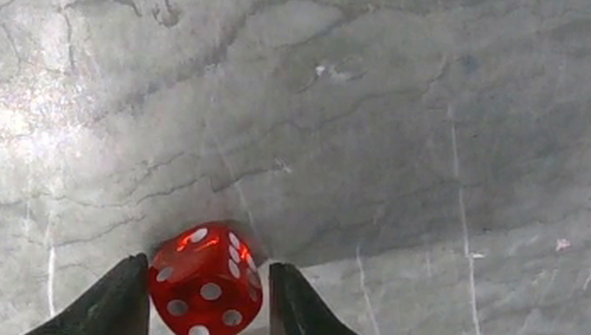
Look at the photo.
Q: the spot at pixel (307, 26) further than 20 centimetres from cam
A. Yes
B. No
A: B.
Q: If I'm looking through this camera, how far away is the spot at pixel (588, 36)?
A. 3 centimetres
B. 14 centimetres
C. 2 centimetres
D. 7 centimetres
A: B.
Q: Is the camera more than 20 centimetres away from the spot at pixel (122, 63)?
A. No
B. Yes
A: A.
Q: what is distance of the spot at pixel (159, 105) to the camera
A. 9 centimetres
B. 14 centimetres
A: B.
Q: 24 centimetres — is the spot at pixel (467, 7) closer than that to the camera?
A. Yes
B. No
A: A.
Q: What's the depth to the spot at pixel (505, 135)?
A. 27 centimetres
B. 15 centimetres
A: B.
Q: Tell me how far it is between the spot at pixel (159, 105) and the spot at pixel (467, 7).
A. 3 centimetres
B. 13 centimetres
C. 6 centimetres
A: C.
Q: Is the spot at pixel (376, 108) less than 6 centimetres out from the lens?
A. Yes
B. No
A: B.
